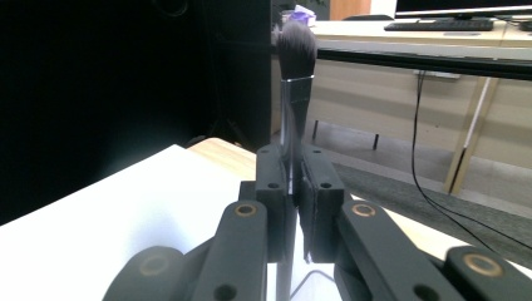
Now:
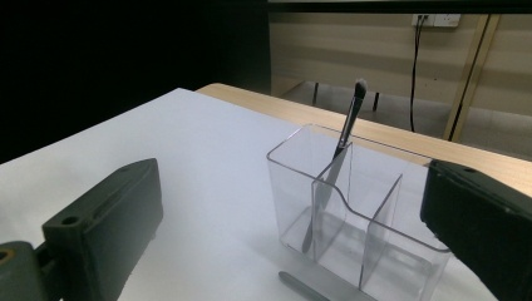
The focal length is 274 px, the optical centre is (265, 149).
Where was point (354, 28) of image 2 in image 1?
[356, 71]
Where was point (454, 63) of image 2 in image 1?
[456, 112]
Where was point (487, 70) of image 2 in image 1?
[489, 122]
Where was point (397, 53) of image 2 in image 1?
[398, 98]
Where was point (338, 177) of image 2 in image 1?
out of view
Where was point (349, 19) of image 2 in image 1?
[351, 62]
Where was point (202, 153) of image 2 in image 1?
[191, 242]
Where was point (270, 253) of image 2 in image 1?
out of view
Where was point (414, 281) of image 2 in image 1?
out of view
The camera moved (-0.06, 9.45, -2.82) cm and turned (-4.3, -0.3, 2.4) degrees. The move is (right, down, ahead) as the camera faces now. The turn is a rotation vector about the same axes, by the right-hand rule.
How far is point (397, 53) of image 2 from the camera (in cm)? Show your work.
Same point in image 1: (398, 98)
Lens distortion: small
With the camera's turn undone = (398, 98) rotated by (4.3, 0.3, -2.4) degrees = (399, 71)
Shift in y = 71 - 53 = 18 px
Pixels from centre = 71 - 149 = -78 px
Depth = (focal length · move down - pixels from centre · move ahead) / shift = (274 · 9.45 - (-78) · (-2.82)) / 18 = (2589.3 - 219.96) / 18 = 2369.34 / 18 = 131.6 cm
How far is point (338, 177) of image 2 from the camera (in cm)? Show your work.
Same point in image 1: out of view, so can't triangulate
Estimated depth ≈ 21.9 cm
